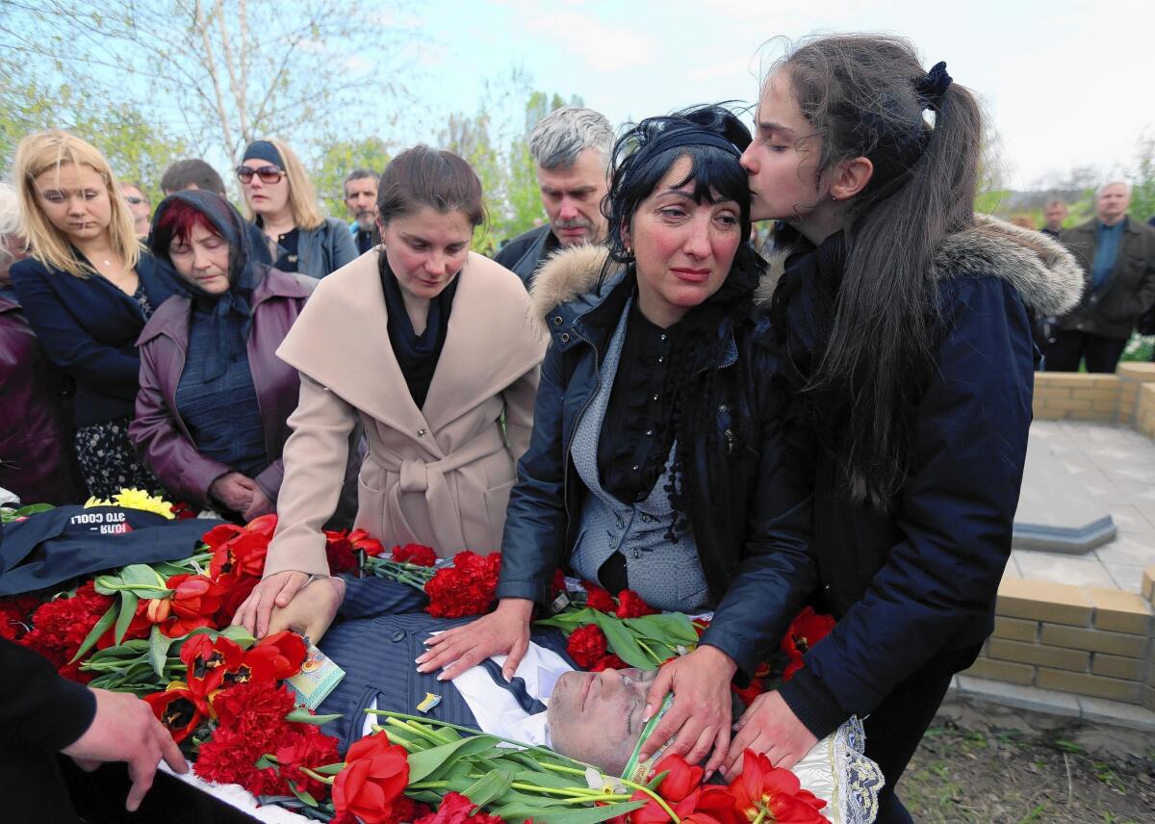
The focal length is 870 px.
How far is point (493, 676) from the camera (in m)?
1.189
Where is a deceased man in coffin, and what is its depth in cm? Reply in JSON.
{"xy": [520, 702], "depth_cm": 116.5}
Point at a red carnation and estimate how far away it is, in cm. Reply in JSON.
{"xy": [65, 629], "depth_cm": 126.1}
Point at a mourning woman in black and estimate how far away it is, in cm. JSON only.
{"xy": [658, 430], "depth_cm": 123.2}
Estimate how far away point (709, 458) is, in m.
1.192
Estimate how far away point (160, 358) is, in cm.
178.8
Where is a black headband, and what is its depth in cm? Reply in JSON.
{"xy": [682, 140], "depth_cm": 117.3}
